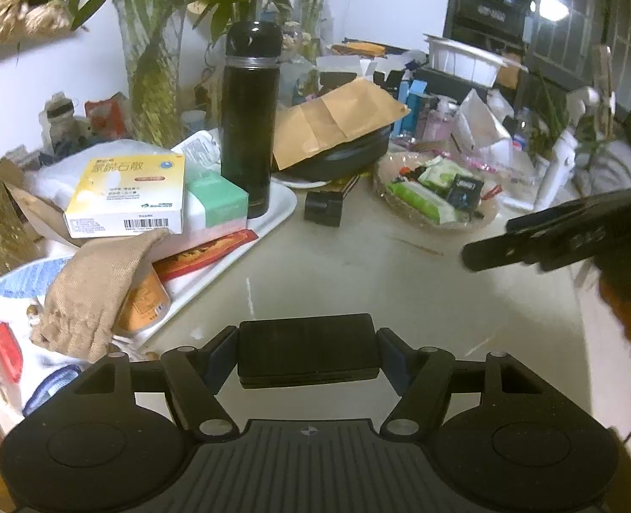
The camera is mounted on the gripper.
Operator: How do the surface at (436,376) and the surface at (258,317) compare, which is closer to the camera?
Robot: The surface at (436,376).
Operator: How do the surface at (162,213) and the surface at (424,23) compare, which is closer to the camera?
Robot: The surface at (162,213).
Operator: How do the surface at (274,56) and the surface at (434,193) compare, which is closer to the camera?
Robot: The surface at (274,56).
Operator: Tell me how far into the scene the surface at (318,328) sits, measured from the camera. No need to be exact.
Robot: 143 millimetres.
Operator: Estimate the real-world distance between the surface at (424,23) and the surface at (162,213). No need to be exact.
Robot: 1376 millimetres.
